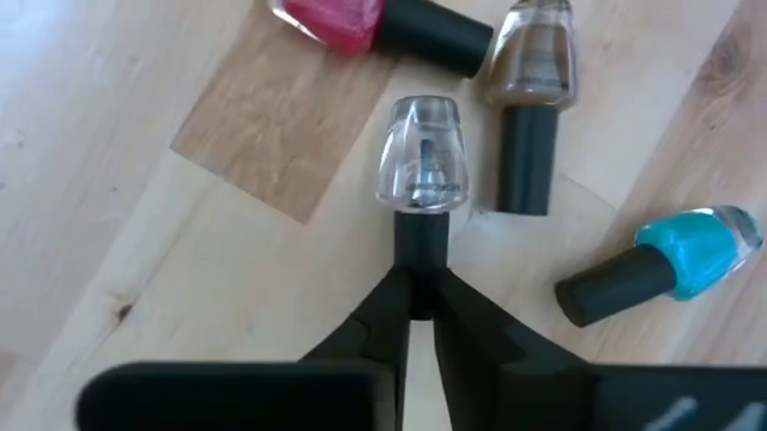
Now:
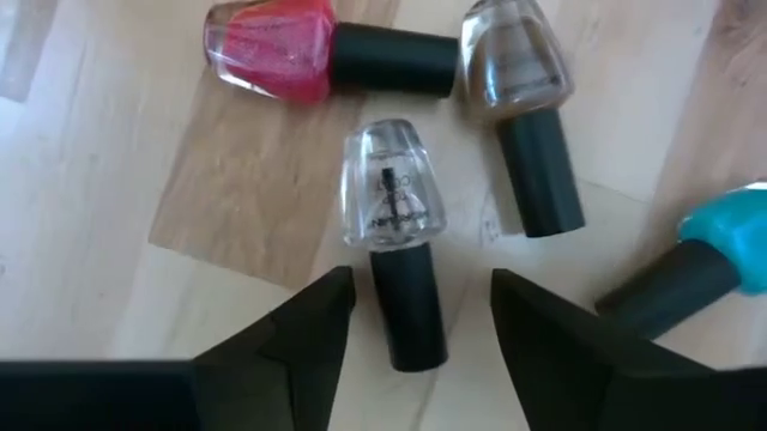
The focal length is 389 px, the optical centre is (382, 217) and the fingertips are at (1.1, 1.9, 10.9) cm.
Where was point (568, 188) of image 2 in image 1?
[544, 179]
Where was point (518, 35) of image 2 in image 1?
[548, 37]
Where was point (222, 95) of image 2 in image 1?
[269, 28]
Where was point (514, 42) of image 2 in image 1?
[543, 42]
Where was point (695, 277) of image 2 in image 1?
[640, 273]
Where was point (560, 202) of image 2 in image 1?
[534, 189]
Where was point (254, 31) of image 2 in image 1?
out of view
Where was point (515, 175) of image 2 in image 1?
[505, 156]
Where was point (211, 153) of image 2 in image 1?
[246, 80]
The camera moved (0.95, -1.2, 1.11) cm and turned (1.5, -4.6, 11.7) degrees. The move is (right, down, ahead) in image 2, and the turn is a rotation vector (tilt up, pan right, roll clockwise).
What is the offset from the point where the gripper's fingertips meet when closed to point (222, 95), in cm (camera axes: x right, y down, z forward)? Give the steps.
Match in image 1: (269, 28)
Lens distortion: small
With the camera's turn undone = (269, 28) rotated by (-1.5, 4.6, -11.7) degrees = (270, 67)
Shift in x = 270 − 222 = 48 px
Pixels from centre = 270 − 382 = -112 px
Depth = (focal length × move right − pixels from centre × move ahead) / shift = (389 × 0.95 − (-112) × 1.11) / 48 = (369.55 − (-124.32)) / 48 = 493.87 / 48 = 10.3 cm
Right of the camera = (x − centre x) × depth / focal length = (222 − 382) × 10.3 / 389 = -4.2 cm
Down from the camera = (y − centre y) × depth / focal length = (95 − 217) × 10.3 / 389 = -3.2 cm
Offset = (right, down, depth) − fingertips = (-4.2, -3.2, 10.3) − (1.1, 1.9, 10.9) = (-5.3, -5.1, -0.6) cm
Between the fingers? no
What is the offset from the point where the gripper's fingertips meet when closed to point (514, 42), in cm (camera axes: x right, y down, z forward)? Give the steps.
Match in image 1: (543, 42)
Lens distortion: small
With the camera's turn undone = (543, 42) rotated by (-1.5, 4.6, -11.7) degrees = (539, 16)
Shift in y = 16 − 42 = -26 px
Pixels from centre = 16 − 217 = -201 px
Depth = (focal length × move down − pixels from centre × move ahead) / shift = (389 × (-1.2) − (-201) × 1.11) / (-26) = (-466.8 − (-223.11)) / (-26) = -243.69 / (-26) = 9.4 cm
Right of the camera = (x − centre x) × depth / focal length = (514 − 382) × 9.4 / 389 = 3.2 cm
Down from the camera = (y − centre y) × depth / focal length = (42 − 217) × 9.4 / 389 = -4.2 cm
Offset = (right, down, depth) − fingertips = (3.2, -4.2, 9.4) − (1.1, 1.9, 10.9) = (2.1, -6.1, -1.5) cm
Between the fingers? no
